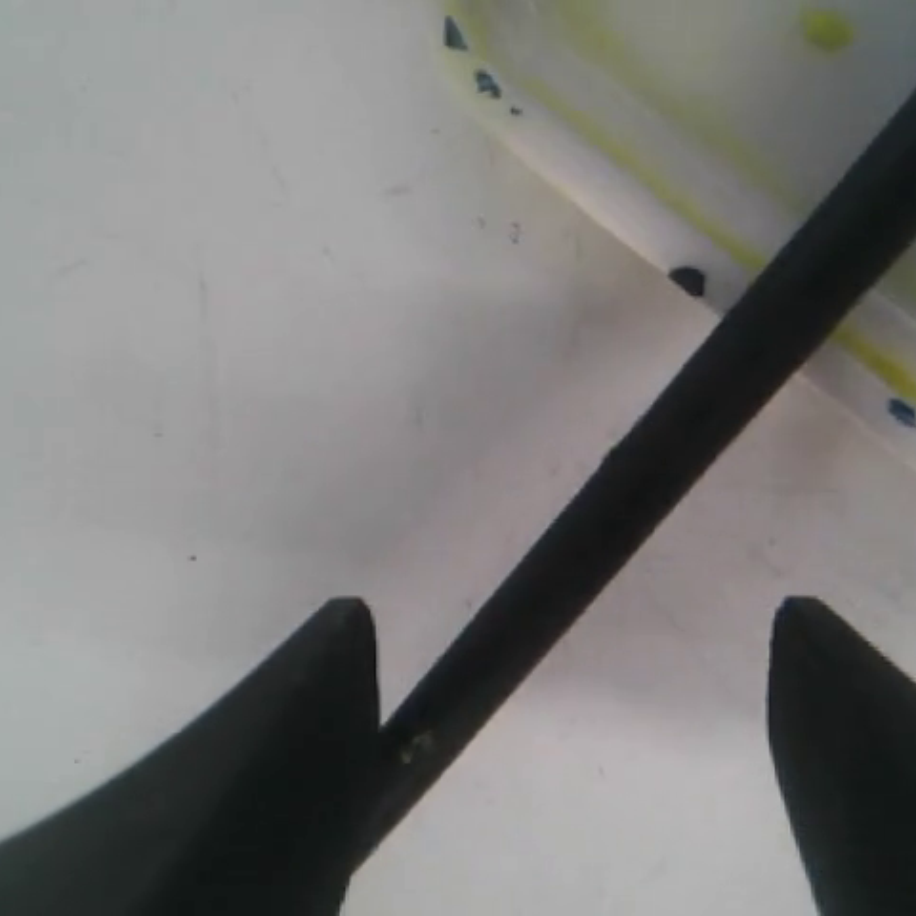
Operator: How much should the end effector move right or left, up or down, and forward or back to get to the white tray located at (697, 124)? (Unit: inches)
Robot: 0.7 inches right / 2.5 inches up / 1.8 inches forward
